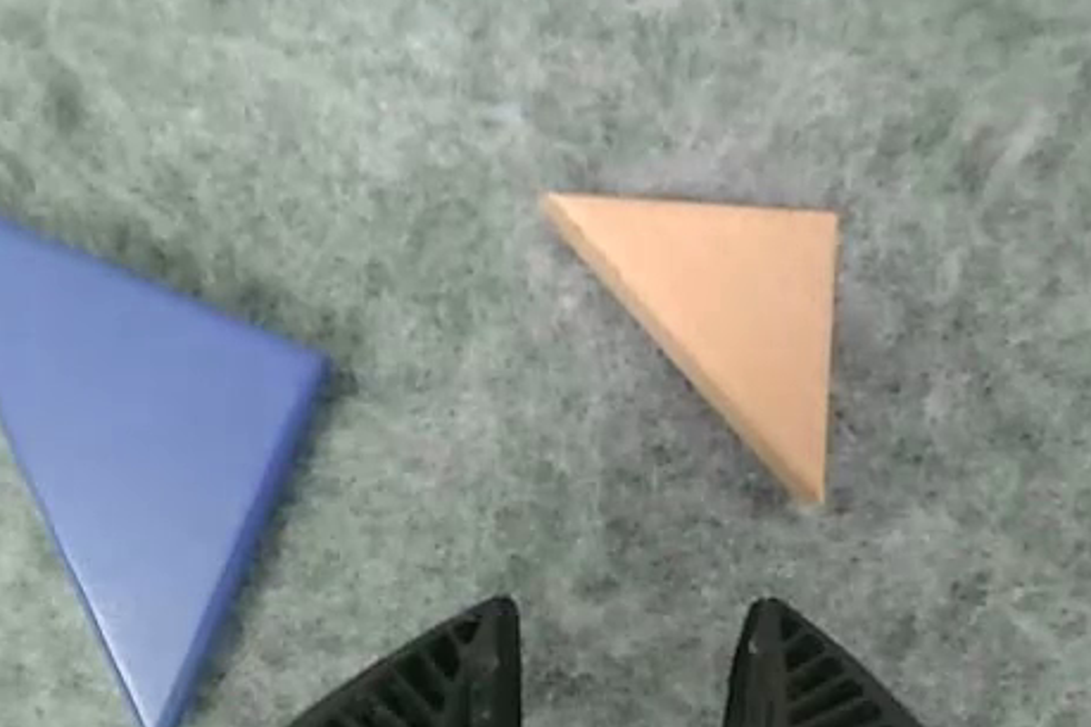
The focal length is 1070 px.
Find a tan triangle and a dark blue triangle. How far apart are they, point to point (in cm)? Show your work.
Tan triangle: pixel (723, 319), depth ≈ 12.2 cm
Dark blue triangle: pixel (131, 414), depth ≈ 11.4 cm
Gap across the image ≈ 6.5 cm
Depth gap = 12.2 − 11.4 = 0.8 cm
Straight-line distance = √(gap across the image² + depth gap²) = √(6.5² + 0.8²) = 6.5 cm
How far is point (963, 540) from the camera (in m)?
0.136
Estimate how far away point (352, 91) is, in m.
0.126
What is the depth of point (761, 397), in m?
0.123
